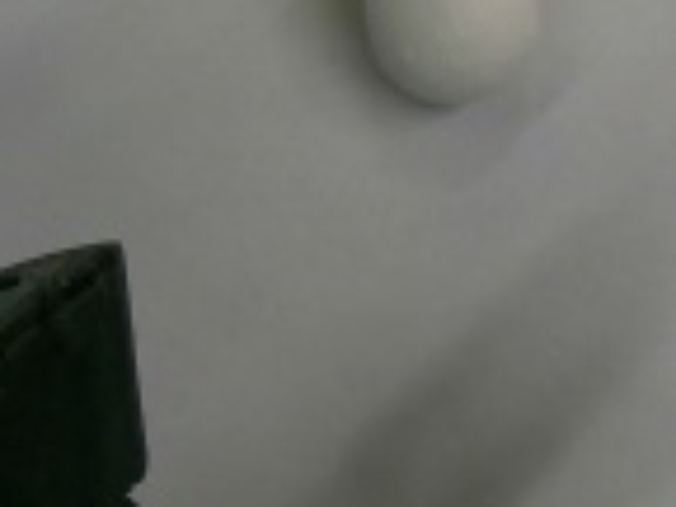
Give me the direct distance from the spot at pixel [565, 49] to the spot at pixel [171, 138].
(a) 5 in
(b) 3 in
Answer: (b)
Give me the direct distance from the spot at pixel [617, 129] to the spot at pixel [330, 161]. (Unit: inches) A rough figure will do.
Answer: 2 in
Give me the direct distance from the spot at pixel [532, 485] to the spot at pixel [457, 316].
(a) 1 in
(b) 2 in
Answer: (a)
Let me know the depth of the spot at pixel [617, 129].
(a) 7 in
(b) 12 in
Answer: (a)
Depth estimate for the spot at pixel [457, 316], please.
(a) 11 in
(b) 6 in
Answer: (b)
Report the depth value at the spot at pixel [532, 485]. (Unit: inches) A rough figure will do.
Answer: 6 in
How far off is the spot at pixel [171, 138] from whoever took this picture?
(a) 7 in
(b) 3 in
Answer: (a)
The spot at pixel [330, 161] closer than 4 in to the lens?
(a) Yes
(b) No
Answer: (b)
